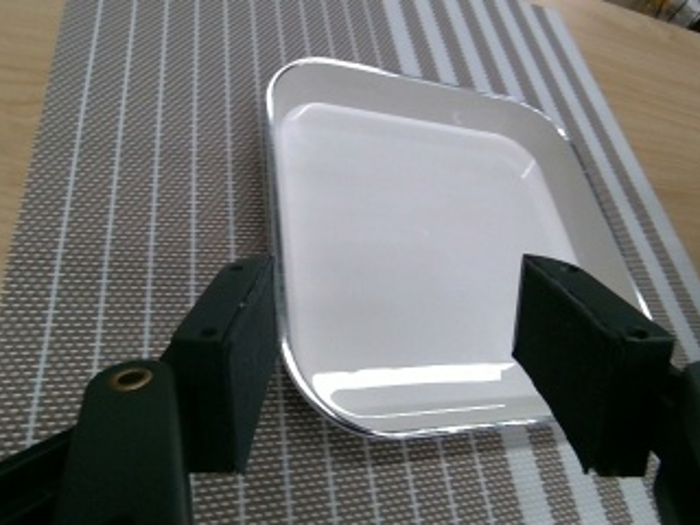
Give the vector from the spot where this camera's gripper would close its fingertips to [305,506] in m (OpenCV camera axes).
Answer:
(-0.024, 0.060, 0.018)

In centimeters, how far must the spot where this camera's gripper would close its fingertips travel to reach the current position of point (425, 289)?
6.9

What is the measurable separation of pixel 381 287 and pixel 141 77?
122 mm

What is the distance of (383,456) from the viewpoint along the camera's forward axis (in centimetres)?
14.5

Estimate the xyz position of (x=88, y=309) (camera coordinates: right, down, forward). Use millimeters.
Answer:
(-75, 13, 136)

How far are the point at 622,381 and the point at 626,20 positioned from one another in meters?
0.420

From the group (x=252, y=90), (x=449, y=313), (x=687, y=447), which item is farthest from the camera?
(x=252, y=90)

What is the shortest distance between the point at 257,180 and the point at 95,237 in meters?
0.058

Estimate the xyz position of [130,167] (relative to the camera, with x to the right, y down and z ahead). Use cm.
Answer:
(-7.5, -3.2, 16.3)

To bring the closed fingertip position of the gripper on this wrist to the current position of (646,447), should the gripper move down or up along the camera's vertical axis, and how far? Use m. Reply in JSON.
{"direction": "down", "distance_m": 0.021}

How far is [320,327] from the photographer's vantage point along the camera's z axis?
0.158 metres

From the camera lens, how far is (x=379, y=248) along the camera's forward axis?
0.182 meters

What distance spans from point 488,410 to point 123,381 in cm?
13.2

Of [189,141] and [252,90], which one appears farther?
[252,90]

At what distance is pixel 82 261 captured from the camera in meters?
0.142

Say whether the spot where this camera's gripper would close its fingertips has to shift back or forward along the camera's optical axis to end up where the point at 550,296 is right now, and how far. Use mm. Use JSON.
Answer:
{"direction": "back", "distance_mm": 27}

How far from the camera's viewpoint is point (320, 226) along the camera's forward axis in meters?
0.177

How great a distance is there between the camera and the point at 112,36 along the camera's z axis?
188 mm

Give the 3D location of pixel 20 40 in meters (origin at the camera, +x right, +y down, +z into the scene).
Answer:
(-0.119, -0.080, 0.172)

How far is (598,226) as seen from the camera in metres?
0.211

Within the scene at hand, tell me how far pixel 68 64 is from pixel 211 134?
56 millimetres

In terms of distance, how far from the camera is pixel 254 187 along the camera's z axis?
17.6 cm

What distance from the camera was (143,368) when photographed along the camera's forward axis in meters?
0.068

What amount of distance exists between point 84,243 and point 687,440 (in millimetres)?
154

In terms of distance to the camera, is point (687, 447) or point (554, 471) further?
point (554, 471)

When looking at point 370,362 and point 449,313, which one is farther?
point 449,313

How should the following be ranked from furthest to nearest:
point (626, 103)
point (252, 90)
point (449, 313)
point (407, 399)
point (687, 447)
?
1. point (626, 103)
2. point (252, 90)
3. point (449, 313)
4. point (407, 399)
5. point (687, 447)
